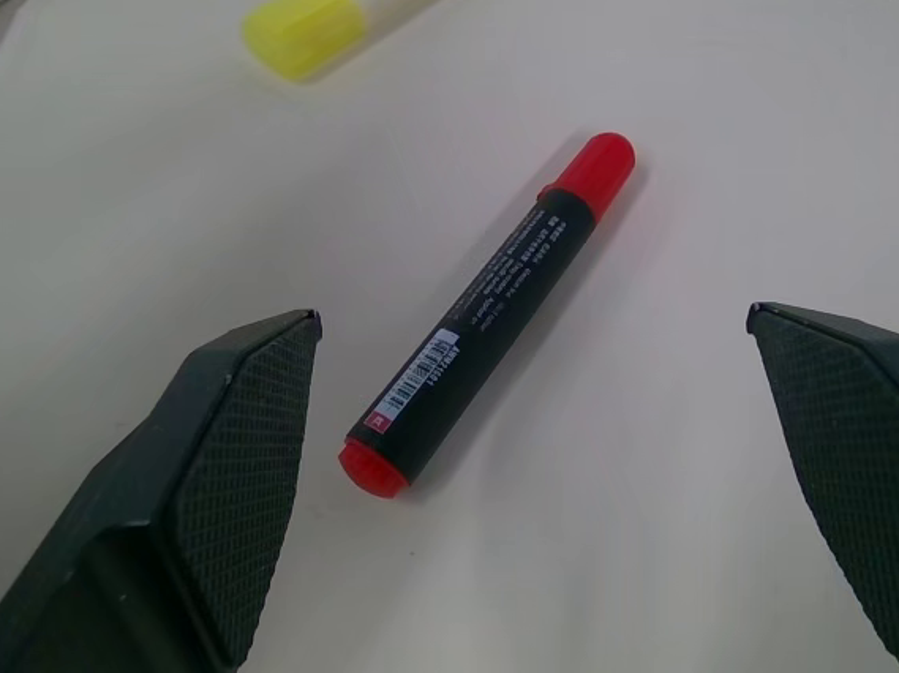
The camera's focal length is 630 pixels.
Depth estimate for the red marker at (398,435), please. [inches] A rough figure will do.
6 inches

